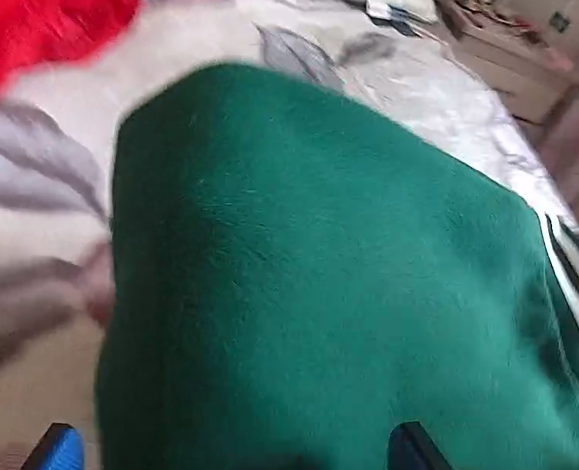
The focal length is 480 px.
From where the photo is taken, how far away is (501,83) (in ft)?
4.243

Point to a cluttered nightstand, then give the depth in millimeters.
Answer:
(499,31), 1231 millimeters

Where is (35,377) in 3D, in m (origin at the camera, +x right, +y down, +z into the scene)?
(-0.109, 0.060, 0.178)

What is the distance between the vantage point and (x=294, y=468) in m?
0.100

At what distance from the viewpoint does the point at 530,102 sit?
53.59 inches

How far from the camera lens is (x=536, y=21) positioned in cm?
141.4

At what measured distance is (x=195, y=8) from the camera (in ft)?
2.371

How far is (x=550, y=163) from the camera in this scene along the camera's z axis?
1.478 metres

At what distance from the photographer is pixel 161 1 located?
704 mm

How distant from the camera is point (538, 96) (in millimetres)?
1347

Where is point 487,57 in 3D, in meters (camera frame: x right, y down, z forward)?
(0.572, -0.517, 1.215)

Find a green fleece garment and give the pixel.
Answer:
(306, 315)

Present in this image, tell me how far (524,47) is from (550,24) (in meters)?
0.338
